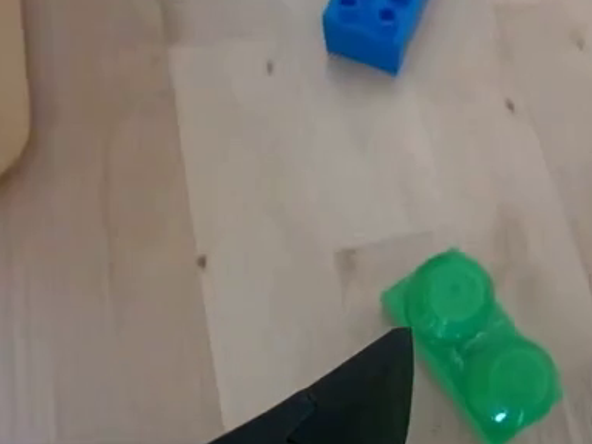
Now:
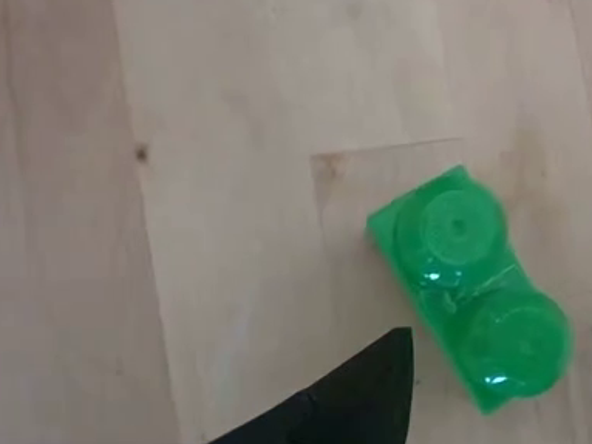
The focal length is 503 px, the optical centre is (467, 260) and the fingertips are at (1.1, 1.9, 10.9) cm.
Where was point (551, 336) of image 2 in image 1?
[540, 372]
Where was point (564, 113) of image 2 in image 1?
[536, 197]
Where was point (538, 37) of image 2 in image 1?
[508, 143]
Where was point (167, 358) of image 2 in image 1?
[224, 424]
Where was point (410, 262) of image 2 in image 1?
[419, 325]
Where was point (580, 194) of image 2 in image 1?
[557, 260]
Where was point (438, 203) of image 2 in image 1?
[436, 274]
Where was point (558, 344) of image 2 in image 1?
[548, 378]
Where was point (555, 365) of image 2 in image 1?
[548, 396]
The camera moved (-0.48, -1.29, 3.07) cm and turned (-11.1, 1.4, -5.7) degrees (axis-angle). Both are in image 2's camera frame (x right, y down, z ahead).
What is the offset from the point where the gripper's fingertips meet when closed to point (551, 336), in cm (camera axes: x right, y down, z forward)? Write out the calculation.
In image 1: (540, 372)
Lens distortion: small
Corrected for the turn = (540, 372) rotated by (11.1, -1.4, 5.7) degrees = (519, 279)
Parallax in y = 279 - 336 = -57 px
Pixels from centre = 279 - 260 = 19 px
Depth = (focal length · move down - pixels from centre · move ahead) / parallax = (503 · (-1.29) - 19 · 3.07) / (-57) = (-648.87 - 58.33) / (-57) = -707.2 / (-57) = 12.4 cm
Right of the camera = (x - centre x) · depth / focal length = (551 - 467) · 12.4 / 503 = 2.1 cm
Down from the camera = (y - centre y) · depth / focal length = (336 - 260) · 12.4 / 503 = 1.9 cm
Offset = (right, down, depth) - fingertips = (2.1, 1.9, 12.4) - (1.1, 1.9, 10.9) = (1.0, 0.0, 1.5) cm
Between the fingers? maybe
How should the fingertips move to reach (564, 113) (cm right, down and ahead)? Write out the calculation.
In image 1: (536, 197)
Lens distortion: small
Corrected for the turn = (536, 197) rotated by (11.1, -1.4, 5.7) degrees = (537, 102)
Parallax in x = 537 - 564 = -27 px
Pixels from centre = 537 - 467 = 70 px
Depth = (focal length · move right - pixels from centre · move ahead) / parallax = (503 · (-0.48) - 70 · 3.07) / (-27) = (-241.44 - 214.9) / (-27) = -456.34 / (-27) = 16.9 cm
Right of the camera = (x - centre x) · depth / focal length = (564 - 467) · 16.9 / 503 = 3.3 cm
Down from the camera = (y - centre y) · depth / focal length = (113 - 260) · 16.9 / 503 = -4.9 cm
Offset = (right, down, depth) - fingertips = (3.3, -4.9, 16.9) - (1.1, 1.9, 10.9) = (2.2, -6.8, 6.0) cm
Between the fingers? no
